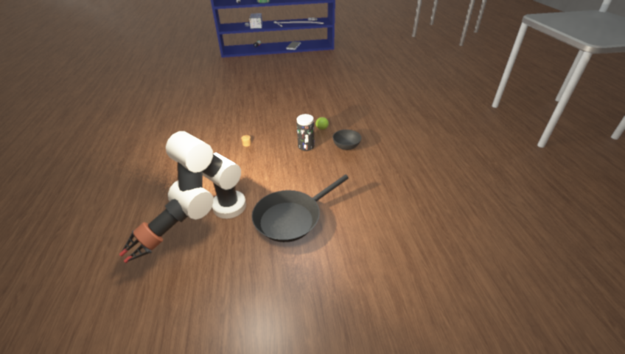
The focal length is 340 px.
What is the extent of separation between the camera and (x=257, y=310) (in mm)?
965

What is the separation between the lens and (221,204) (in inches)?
48.52

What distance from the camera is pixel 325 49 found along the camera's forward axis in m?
2.538

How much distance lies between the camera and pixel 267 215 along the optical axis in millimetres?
1243

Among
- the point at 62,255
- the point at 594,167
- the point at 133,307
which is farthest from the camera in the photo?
the point at 594,167

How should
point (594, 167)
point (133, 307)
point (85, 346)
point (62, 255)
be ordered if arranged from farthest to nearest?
point (594, 167) → point (62, 255) → point (133, 307) → point (85, 346)

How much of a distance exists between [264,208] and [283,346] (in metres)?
0.503

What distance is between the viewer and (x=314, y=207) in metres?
1.234

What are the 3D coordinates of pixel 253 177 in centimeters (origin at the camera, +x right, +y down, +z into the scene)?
(-24.9, 0.2, 141.8)

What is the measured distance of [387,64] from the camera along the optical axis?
7.587 ft

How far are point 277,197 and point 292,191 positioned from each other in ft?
0.197

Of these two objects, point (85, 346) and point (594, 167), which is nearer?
point (85, 346)

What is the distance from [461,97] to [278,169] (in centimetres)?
117.8

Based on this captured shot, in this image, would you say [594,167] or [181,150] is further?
[594,167]

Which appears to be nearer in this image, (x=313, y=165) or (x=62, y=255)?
(x=62, y=255)

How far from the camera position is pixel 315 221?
1184 mm

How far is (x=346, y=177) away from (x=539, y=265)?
686 millimetres

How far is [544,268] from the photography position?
105.6cm

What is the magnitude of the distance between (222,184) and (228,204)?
0.416ft

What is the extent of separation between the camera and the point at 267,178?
4.623ft

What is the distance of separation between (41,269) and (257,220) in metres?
0.697

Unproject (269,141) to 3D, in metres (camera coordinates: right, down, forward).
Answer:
(-0.207, -0.171, 1.622)

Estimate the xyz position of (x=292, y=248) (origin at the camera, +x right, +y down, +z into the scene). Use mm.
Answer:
(-65, 238, 1133)
